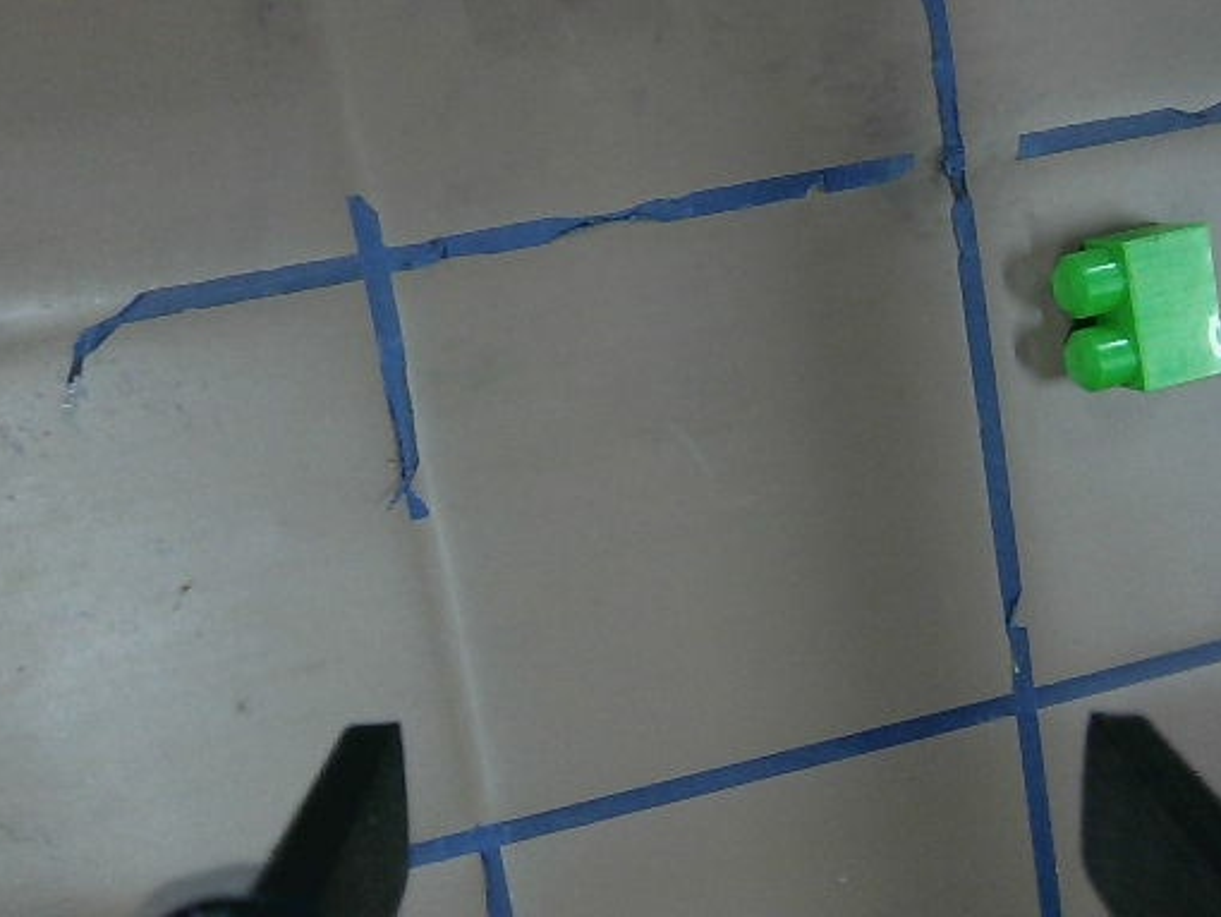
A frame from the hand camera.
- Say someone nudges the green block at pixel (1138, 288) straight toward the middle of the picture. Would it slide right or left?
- left
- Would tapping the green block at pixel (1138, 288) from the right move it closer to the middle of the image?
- yes
